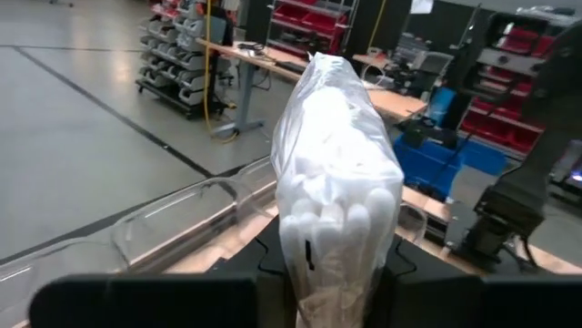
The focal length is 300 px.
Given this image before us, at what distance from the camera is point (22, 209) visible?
148.0cm

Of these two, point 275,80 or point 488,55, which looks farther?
point 275,80

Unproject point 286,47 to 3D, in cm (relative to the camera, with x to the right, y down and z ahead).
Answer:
(-10.7, -198.1, 490.7)

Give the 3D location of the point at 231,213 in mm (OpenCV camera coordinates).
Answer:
(-97, 74, 462)

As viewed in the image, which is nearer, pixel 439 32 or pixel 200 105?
pixel 200 105

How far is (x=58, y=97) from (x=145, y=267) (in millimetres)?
3093

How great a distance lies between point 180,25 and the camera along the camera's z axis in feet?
8.368

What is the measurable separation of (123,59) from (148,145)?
2.429 meters

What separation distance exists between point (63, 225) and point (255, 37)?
468.2cm

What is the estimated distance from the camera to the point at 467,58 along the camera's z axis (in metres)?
0.210

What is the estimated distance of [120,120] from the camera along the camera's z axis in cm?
252.9

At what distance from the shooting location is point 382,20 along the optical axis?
4441 mm

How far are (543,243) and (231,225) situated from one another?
2862 millimetres

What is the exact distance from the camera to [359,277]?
0.063 metres

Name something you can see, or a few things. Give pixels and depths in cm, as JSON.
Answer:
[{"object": "packet", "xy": [338, 182], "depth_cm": 6.4}]

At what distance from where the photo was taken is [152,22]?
283.0 centimetres

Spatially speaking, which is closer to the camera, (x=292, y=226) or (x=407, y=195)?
(x=292, y=226)

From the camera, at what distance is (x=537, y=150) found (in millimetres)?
460
